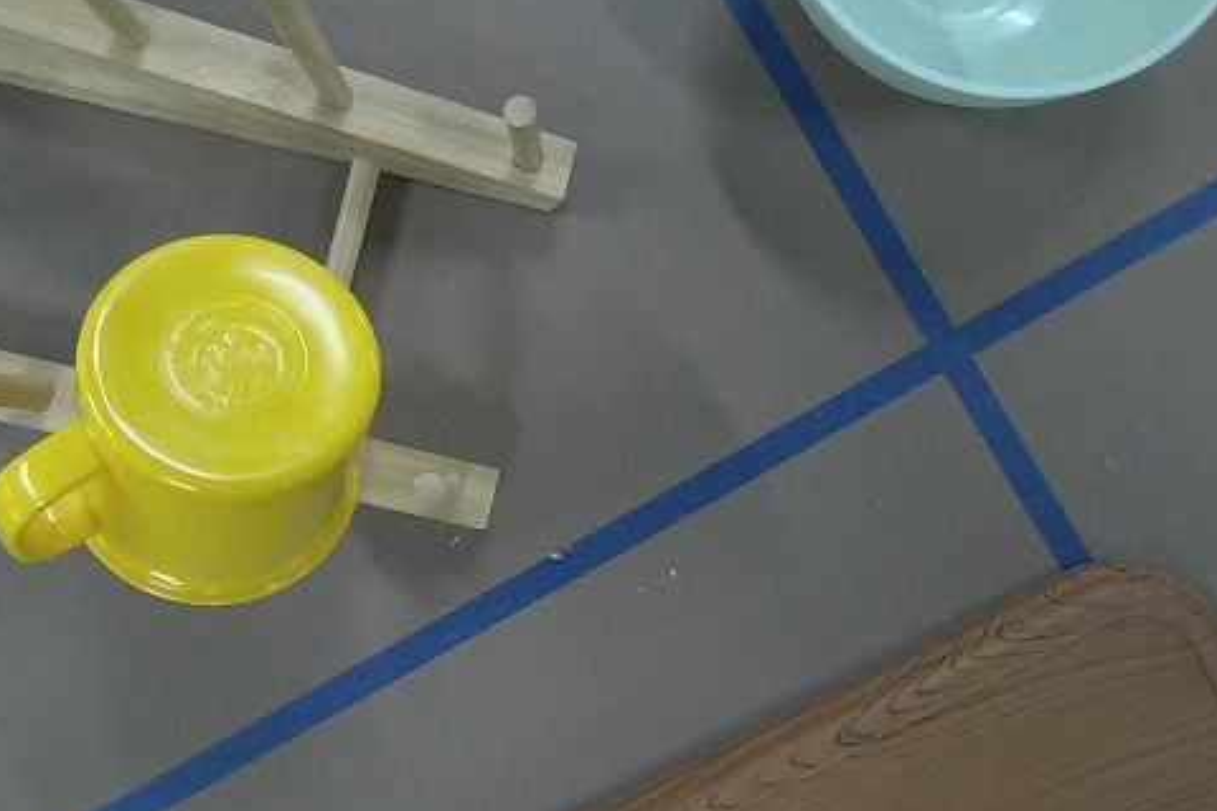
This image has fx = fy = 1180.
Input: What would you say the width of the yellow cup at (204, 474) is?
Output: 6.1 cm
